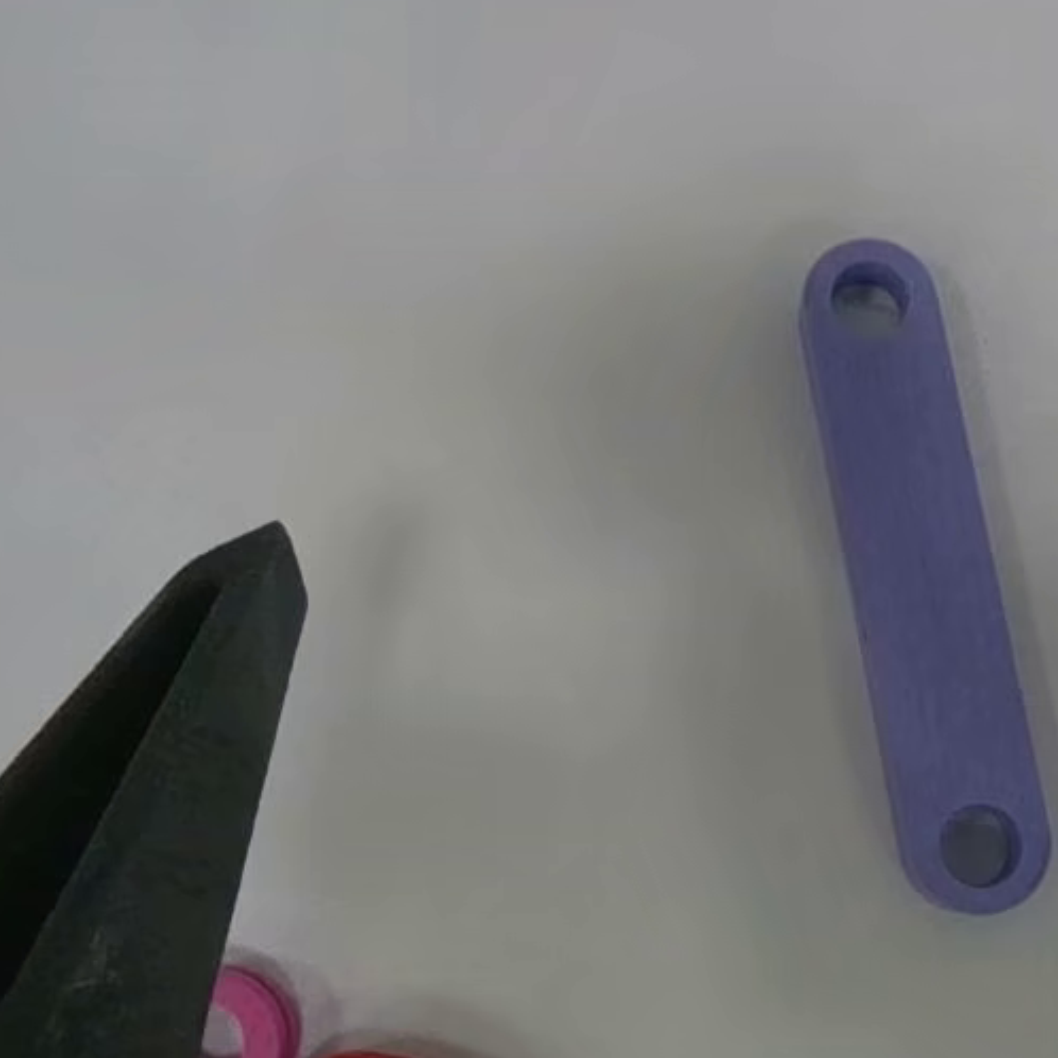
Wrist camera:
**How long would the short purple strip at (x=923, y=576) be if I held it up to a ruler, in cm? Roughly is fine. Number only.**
9

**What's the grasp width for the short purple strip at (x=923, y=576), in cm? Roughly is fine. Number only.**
2

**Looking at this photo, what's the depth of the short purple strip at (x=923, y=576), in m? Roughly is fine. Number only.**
0.17

